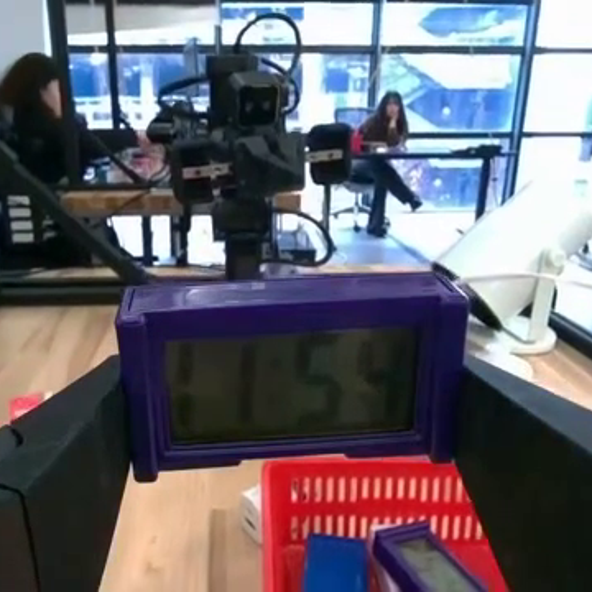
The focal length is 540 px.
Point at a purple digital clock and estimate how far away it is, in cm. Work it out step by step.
Position in the image: (288, 390)
Endpoints: (122, 384), (460, 361)
Apparent size = √((460 − 122)² + (384 − 361)²) = 339 px
Real size ≈ 6.0 cm
Depth = focal length × real size / apparent size = 540 × 6.0 / 339 = 9.6 cm
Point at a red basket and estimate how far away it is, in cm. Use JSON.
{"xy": [337, 495], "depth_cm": 31.5}
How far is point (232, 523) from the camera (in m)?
0.348
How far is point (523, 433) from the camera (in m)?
0.079
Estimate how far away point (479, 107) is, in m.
4.124
